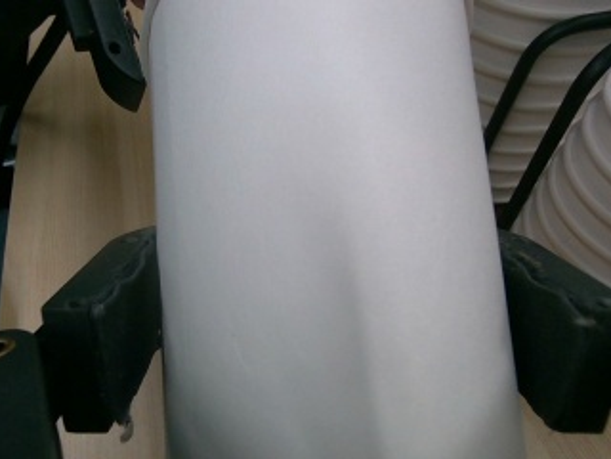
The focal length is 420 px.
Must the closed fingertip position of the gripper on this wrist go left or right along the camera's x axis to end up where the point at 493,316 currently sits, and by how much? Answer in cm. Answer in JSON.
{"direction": "right", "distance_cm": 3.0}

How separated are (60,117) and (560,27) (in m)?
0.351

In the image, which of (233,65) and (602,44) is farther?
(602,44)

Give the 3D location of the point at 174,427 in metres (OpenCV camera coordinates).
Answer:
(-0.023, 0.035, 0.072)

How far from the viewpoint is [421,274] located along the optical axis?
0.221ft

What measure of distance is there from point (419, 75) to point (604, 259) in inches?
4.97

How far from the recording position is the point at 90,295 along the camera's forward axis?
2.50 inches

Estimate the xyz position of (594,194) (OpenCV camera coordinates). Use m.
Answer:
(0.101, -0.012, 0.150)

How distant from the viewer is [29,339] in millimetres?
61

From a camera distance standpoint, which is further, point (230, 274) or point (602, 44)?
point (602, 44)

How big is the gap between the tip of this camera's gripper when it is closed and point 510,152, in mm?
159

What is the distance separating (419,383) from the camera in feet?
0.211

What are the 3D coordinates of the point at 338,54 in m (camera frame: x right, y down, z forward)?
(0.006, -0.029, 0.070)

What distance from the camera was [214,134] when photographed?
0.071 m

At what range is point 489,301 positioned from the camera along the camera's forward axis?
0.242 feet

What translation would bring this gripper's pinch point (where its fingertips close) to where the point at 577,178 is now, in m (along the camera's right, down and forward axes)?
(0.097, -0.025, 0.045)

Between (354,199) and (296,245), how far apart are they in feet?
0.038

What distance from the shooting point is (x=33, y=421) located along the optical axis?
0.047 metres

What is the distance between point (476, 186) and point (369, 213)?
0.024 meters

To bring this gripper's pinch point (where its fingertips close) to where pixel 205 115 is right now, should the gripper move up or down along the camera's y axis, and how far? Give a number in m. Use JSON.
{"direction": "up", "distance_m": 0.026}

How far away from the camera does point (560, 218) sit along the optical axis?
16.9 cm

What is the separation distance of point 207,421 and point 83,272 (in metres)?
0.034

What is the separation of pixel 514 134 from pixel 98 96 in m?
0.326

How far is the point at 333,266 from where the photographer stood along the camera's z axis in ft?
0.215
